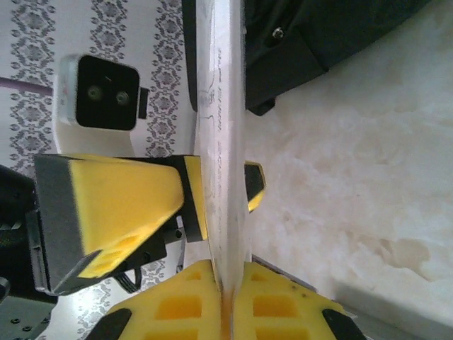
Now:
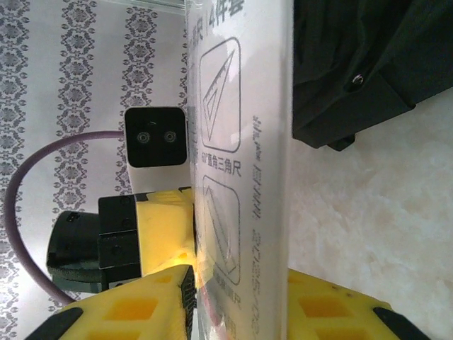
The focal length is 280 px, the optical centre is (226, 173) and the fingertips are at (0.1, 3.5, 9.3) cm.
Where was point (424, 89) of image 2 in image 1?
[336, 52]
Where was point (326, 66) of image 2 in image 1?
[249, 16]
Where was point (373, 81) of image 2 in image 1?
[291, 37]
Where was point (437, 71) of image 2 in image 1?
[348, 33]
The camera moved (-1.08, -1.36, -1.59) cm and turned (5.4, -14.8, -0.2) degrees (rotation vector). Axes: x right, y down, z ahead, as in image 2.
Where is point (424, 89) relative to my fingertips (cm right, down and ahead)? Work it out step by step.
Same point in image 1: (336, 52)
Lens distortion: small
Without the rotation = (336, 52) rotated by (-5.4, 14.8, 0.2) degrees = (425, 67)
Shift in y = 67 − 89 = -22 px
Pixels from centre = 67 − 173 = -106 px
Depth = (focal length × move down − pixels from centre × move ahead) ÷ shift = (280 × (-1.36) − (-106) × (-1.59)) ÷ (-22) = (-380.8 − 168.54) ÷ (-22) = -549.34 ÷ (-22) = 25.0 cm
Right of the camera ≈ 17.9 cm
Down from the camera ≈ -7.6 cm
Offset = (right, down, depth) − fingertips = (17.9, -7.6, 25.0) − (0.1, 3.5, 9.3) = (17.8, -11.1, 15.7) cm
Between the fingers? no
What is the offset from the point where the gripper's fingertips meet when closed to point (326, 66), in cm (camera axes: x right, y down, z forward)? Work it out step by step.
Same point in image 1: (249, 16)
Lens distortion: small
Without the rotation = (249, 16) rotated by (-5.4, 14.8, 0.2) degrees = (323, 42)
Shift in y = 42 − 66 = -24 px
Pixels from centre = 42 − 173 = -131 px
Depth = (focal length × move down − pixels from centre × move ahead) ÷ shift = (280 × (-1.36) − (-131) × (-1.59)) ÷ (-24) = (-380.8 − 208.29) ÷ (-24) = -589.09 ÷ (-24) = 24.5 cm
Right of the camera = (x − centre x) × depth ÷ focal length = (326 − 226) × 24.5 ÷ 280 = 8.8 cm
Down from the camera = (y − centre y) × depth ÷ focal length = (66 − 173) × 24.5 ÷ 280 = -9.4 cm
Offset = (right, down, depth) − fingertips = (8.8, -9.4, 24.5) − (0.1, 3.5, 9.3) = (8.7, -12.9, 15.2) cm
Between the fingers? no
